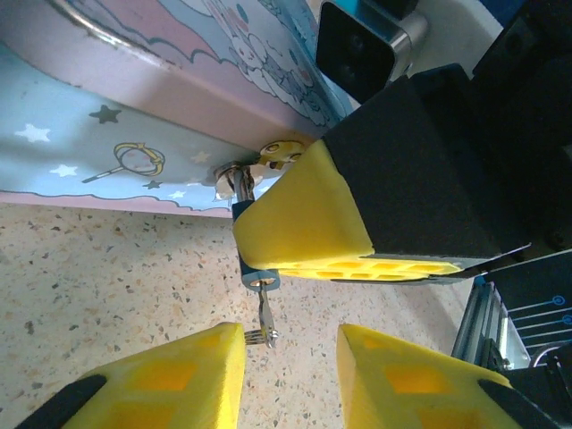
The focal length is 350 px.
Of the tiny silvery-blue metal padlock at (260,278) and point (374,340), the one with the larger depth is the tiny silvery-blue metal padlock at (260,278).
The tiny silvery-blue metal padlock at (260,278) lies at a distance from point (212,119) of about 49 millimeters.
In camera coordinates, point (554,70) has a depth of 82 millimeters.
The distance from the camera to point (200,170) is 121 millimeters.
The range from the camera to point (0,254) is 113 millimeters.
By my estimate, point (212,119) is 95 millimeters from the camera.
